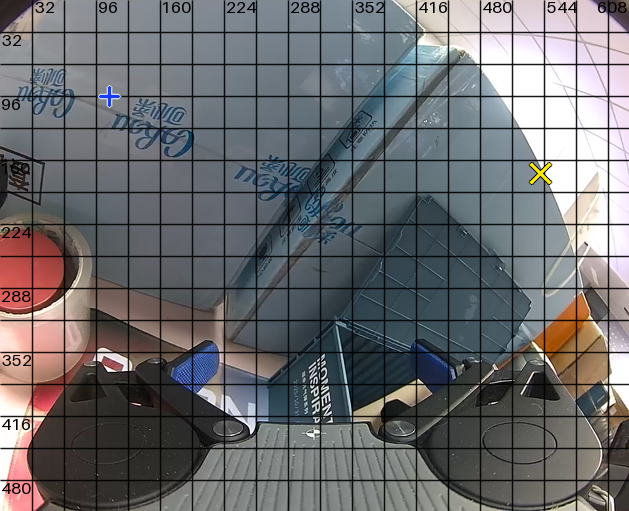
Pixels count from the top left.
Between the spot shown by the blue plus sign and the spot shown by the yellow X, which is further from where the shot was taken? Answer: The spot shown by the yellow X.
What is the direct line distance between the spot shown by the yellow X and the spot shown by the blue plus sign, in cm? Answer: 30.6 centimetres.
